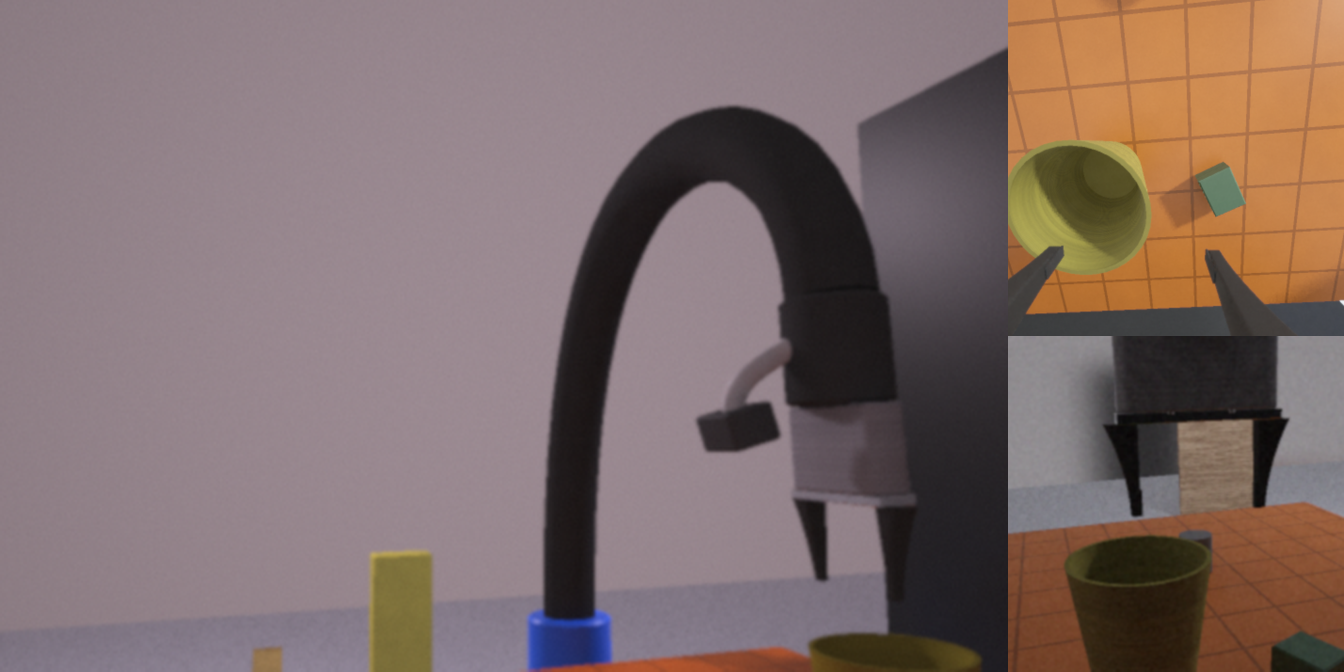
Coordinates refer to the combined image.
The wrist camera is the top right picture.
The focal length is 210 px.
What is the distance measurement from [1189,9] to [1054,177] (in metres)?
0.17

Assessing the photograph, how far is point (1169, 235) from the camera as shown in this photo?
0.752ft

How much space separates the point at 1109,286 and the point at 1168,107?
217 millimetres

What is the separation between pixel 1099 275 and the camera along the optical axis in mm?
236

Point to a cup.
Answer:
(1079,203)

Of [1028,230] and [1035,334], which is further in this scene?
[1035,334]

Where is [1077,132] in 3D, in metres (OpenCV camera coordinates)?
(-0.097, -0.034, 0.192)

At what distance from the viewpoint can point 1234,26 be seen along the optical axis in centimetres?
18.2

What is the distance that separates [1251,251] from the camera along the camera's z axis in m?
0.24

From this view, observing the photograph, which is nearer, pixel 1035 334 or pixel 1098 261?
pixel 1098 261

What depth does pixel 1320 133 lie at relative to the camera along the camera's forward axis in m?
0.21

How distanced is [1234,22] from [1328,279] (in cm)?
29.3

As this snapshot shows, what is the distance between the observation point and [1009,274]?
0.23m

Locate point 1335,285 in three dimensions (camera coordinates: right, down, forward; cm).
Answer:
(18.4, 13.8, 26.3)

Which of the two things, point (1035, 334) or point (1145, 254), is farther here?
point (1035, 334)

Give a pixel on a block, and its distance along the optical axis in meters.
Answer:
[1220, 188], 0.195 meters

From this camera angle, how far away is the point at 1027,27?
16.7 centimetres

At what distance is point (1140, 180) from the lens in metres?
0.12

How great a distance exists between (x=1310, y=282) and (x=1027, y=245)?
29.8 centimetres
